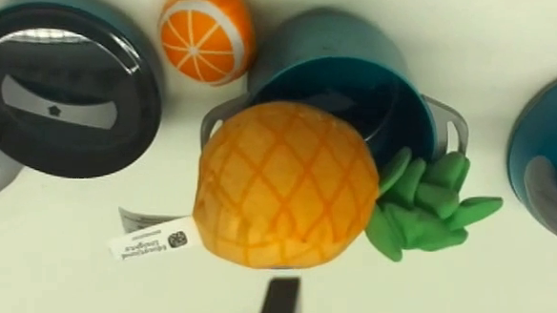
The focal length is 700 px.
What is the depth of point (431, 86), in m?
0.459
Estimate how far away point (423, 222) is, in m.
0.372
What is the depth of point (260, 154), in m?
0.321
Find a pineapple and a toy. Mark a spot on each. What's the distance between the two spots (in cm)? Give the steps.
Pineapple: at (285, 198), depth ≈ 31.9 cm
Toy: at (205, 24), depth ≈ 38.0 cm
Difference across the image ≈ 10.8 cm
Depth difference = 38.0 − 31.9 = 6.1 cm
Distance = √(difference across the image² + depth difference²) = √(10.8² + 6.1²) = 12.4 cm
